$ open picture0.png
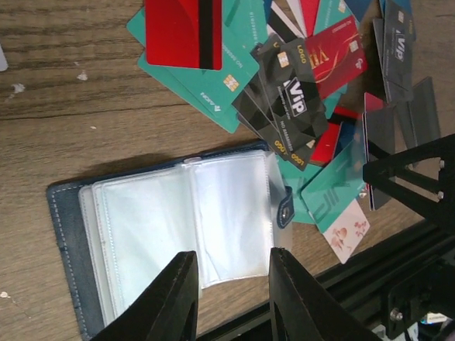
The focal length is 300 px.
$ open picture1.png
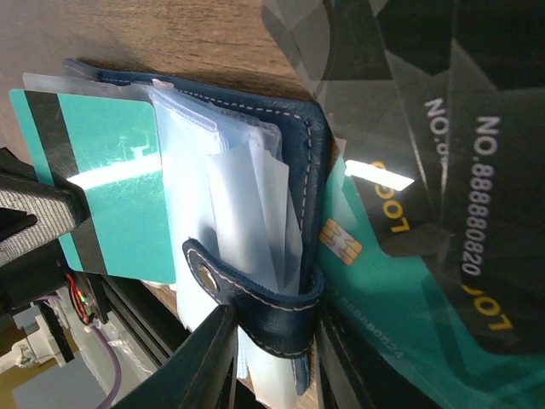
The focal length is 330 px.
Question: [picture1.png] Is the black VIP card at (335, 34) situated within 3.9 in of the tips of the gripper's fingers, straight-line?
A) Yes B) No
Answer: A)

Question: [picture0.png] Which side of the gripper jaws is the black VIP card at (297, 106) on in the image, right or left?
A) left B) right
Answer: B)

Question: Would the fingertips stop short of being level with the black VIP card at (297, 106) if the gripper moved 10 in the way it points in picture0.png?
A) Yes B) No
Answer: B)

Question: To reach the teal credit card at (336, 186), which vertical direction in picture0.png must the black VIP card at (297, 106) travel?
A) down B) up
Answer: A)

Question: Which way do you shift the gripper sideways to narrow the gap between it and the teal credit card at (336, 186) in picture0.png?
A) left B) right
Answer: B)

